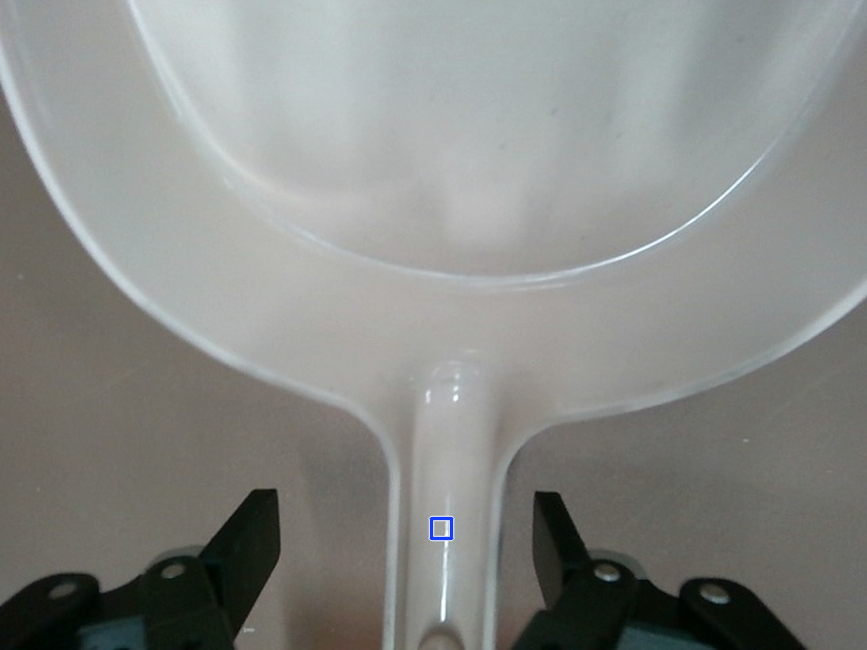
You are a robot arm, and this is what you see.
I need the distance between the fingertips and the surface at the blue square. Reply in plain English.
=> Approximately 4.0 cm.
